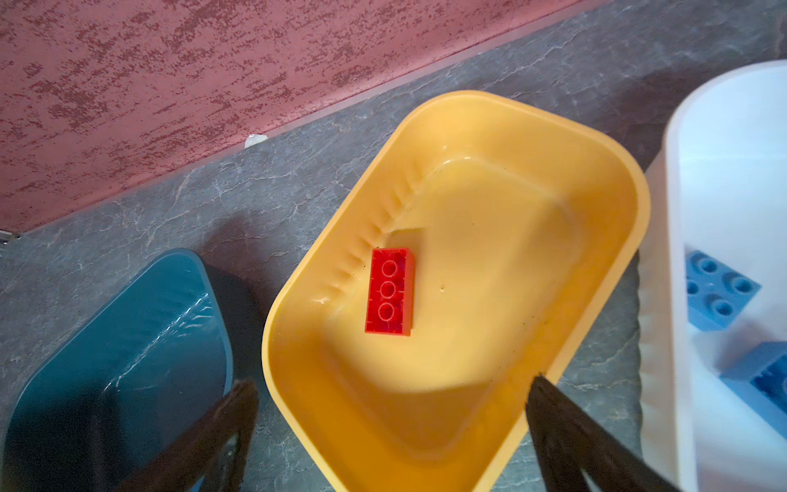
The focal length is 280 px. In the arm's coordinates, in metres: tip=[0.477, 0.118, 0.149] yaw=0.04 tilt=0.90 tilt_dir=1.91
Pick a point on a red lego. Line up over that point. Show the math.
Red lego: pixel (389, 308)
Going straight down, the gripper lands at: (446, 374)
Gap right in the picture ≈ -0.036 m
Gap up in the picture ≈ 0.045 m
Picture right, in the arm's axes = (cos(yaw), sin(yaw)) = (cos(0.04), sin(0.04)) = (0.999, 0.040)
Picture up, in the arm's axes = (-sin(yaw), cos(yaw)) = (-0.040, 0.999)
Move = gap right * picture right + gap up * picture up = -0.036 * (0.999, 0.040) + 0.045 * (-0.040, 0.999) = (-0.038, 0.044) m
Target = tip + move = (0.477, 0.118) + (-0.038, 0.044) = (0.439, 0.162) m
Length of the move = sqrt((-0.038)^2 + 0.044^2) = 0.058 m
Lined up before moving (within 0.02 m)? 0.058 >= 0.02, so no
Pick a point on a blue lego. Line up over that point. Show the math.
Blue lego: pixel (709, 294)
Going straight down, the gripper lands at: (446, 374)
Gap right in the picture ≈ 0.157 m
Gap up in the picture ≈ 0.042 m
Picture right, in the arm's axes = (cos(yaw), sin(yaw)) = (cos(0.04), sin(0.04)) = (0.999, 0.040)
Picture up, in the arm's axes = (-sin(yaw), cos(yaw)) = (-0.040, 0.999)
Move = gap right * picture right + gap up * picture up = 0.157 * (0.999, 0.040) + 0.042 * (-0.040, 0.999) = (0.155, 0.048) m
Target = tip + move = (0.477, 0.118) + (0.155, 0.048) = (0.632, 0.166) m
Length of the move = sqrt(0.155^2 + 0.048^2) = 0.162 m
Lined up before moving (within 0.02 m)? 0.162 >= 0.02, so no
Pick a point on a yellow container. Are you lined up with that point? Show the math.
Yellow container: pixel (512, 195)
Going straight down, the gripper lands at: (446, 374)
Gap right in the picture ≈ 0.066 m
Gap up in the picture ≈ 0.128 m
Picture right, in the arm's axes = (cos(yaw), sin(yaw)) = (cos(0.04), sin(0.04)) = (0.999, 0.040)
Picture up, in the arm's axes = (-sin(yaw), cos(yaw)) = (-0.040, 0.999)
Move = gap right * picture right + gap up * picture up = 0.066 * (0.999, 0.040) + 0.128 * (-0.040, 0.999) = (0.061, 0.131) m
Target = tip + move = (0.477, 0.118) + (0.061, 0.131) = (0.538, 0.249) m
Length of the move = sqrt(0.061^2 + 0.131^2) = 0.145 m
Lined up (within 0.02 m)? 0.145 >= 0.02, so no
